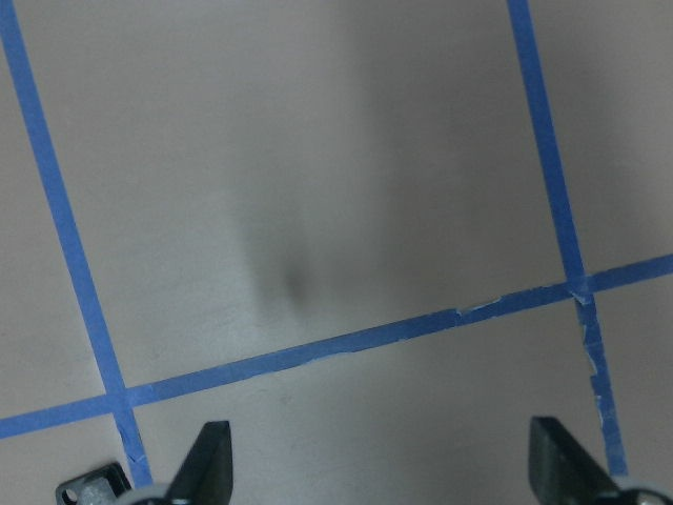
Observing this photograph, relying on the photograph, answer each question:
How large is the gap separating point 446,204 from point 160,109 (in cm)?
14.8

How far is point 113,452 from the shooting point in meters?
0.250

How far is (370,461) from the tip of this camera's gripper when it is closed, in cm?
10.6

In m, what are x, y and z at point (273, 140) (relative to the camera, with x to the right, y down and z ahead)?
(-0.032, -0.056, 0.240)

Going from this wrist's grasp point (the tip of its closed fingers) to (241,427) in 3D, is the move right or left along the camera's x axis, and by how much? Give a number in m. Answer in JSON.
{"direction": "left", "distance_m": 0.063}

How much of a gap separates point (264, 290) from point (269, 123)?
83mm

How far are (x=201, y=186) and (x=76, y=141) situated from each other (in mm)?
64

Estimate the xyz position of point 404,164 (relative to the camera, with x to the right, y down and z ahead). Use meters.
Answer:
(0.032, -0.045, 0.242)

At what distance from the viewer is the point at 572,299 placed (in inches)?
9.80

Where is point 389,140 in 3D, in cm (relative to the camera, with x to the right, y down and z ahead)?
(2.5, -5.6, 24.1)

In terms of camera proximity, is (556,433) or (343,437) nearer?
(556,433)

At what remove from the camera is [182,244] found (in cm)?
24.3

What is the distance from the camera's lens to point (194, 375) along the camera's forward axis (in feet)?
0.813

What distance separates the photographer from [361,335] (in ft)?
0.814

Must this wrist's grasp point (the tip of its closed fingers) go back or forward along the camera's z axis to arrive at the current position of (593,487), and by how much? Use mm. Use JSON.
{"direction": "back", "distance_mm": 51}

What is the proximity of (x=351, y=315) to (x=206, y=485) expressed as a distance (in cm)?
13.6

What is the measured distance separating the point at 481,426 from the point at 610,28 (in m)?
0.210

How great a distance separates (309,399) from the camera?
250mm

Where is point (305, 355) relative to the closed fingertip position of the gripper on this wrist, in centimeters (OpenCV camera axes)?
(-3.0, -0.6, 8.8)

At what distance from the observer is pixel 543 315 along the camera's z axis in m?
0.249

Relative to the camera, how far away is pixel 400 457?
9.98 inches

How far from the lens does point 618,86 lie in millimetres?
241

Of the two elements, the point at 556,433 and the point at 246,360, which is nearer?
the point at 556,433

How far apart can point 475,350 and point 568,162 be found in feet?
0.346

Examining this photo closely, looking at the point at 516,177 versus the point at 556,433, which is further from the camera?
the point at 516,177
